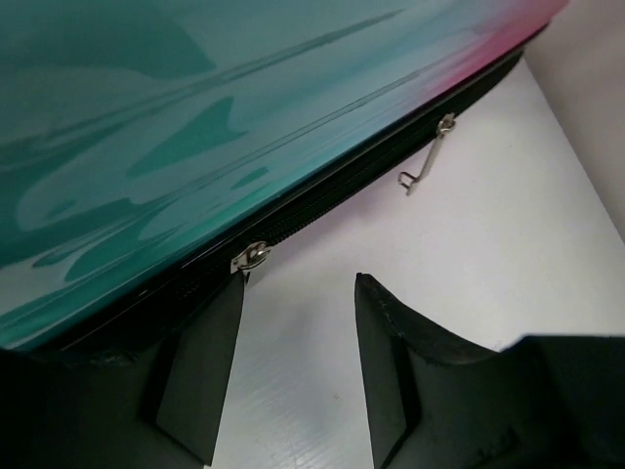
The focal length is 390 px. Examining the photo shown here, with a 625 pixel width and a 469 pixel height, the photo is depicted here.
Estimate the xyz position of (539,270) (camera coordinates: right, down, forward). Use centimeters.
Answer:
(22.6, 3.2, 37.9)

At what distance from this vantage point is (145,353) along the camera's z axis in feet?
0.226

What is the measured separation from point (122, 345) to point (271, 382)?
0.178 metres

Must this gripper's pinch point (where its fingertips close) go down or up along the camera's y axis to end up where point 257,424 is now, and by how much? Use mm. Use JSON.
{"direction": "down", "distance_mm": 95}

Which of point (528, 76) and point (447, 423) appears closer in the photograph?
point (447, 423)

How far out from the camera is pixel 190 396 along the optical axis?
0.298 feet

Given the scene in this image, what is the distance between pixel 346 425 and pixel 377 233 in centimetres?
14.3

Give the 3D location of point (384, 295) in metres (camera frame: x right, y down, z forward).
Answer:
(0.022, 0.017, 0.115)

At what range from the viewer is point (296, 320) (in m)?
0.258

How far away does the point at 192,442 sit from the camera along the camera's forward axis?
0.092 metres

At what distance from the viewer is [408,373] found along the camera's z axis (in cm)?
6.5

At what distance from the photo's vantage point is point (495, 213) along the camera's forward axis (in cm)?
37.6

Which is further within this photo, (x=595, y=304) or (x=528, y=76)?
(x=528, y=76)

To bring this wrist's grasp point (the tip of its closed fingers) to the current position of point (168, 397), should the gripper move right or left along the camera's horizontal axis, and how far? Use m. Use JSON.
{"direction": "left", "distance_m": 0.023}

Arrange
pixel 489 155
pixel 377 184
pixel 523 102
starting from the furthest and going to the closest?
1. pixel 523 102
2. pixel 489 155
3. pixel 377 184

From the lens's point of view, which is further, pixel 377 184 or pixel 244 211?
pixel 377 184

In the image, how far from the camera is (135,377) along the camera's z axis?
6.3 cm

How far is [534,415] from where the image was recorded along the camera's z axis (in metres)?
0.034

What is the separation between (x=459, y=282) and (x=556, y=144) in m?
0.265

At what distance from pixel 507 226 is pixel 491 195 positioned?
0.034m

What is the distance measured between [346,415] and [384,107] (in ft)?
0.659

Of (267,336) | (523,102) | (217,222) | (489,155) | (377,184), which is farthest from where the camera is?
(523,102)

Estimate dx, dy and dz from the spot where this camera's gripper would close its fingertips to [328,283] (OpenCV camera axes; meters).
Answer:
(0.018, 0.016, 0.127)

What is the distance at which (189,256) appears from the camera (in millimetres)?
120

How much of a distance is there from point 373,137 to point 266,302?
0.465 feet

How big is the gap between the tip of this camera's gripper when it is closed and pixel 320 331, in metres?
0.124

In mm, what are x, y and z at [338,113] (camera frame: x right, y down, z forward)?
(8, -37, 113)
